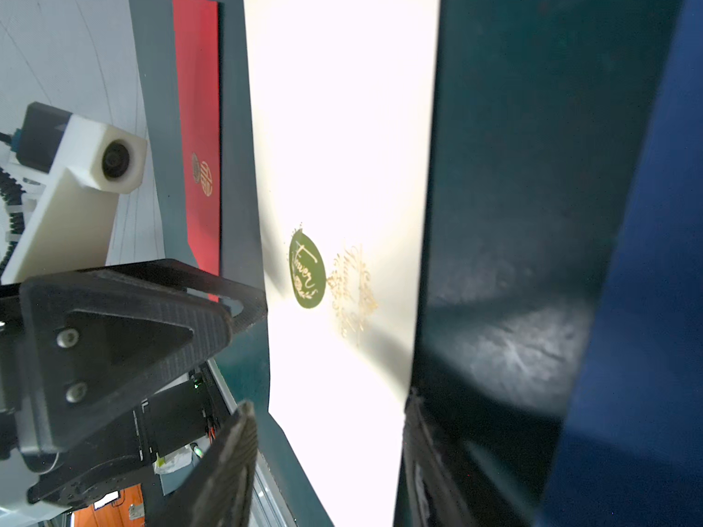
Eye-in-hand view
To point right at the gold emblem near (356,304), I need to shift 0.4 inches right and 0.8 inches up.
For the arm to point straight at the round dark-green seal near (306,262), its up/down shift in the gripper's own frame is 0.8 inches up.
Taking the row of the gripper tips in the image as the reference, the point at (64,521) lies below it.
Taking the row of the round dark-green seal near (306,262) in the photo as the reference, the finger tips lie below it.
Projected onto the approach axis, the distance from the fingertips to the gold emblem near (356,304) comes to 1.1 inches.
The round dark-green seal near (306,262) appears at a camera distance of 5.3 inches.
